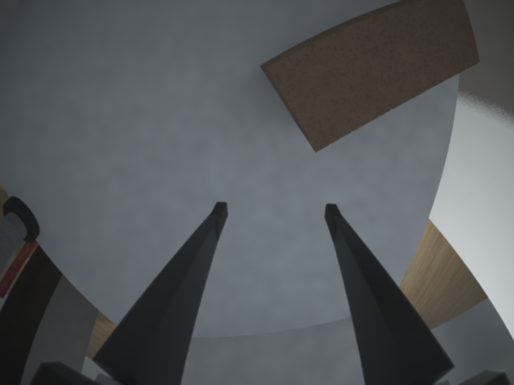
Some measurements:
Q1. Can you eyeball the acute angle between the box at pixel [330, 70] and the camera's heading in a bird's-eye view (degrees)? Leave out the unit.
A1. 60

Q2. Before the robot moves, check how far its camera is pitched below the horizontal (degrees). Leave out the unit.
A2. 57

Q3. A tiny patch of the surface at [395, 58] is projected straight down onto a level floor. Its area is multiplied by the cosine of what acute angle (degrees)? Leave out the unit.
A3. 0

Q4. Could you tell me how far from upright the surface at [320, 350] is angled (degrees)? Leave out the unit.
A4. 0

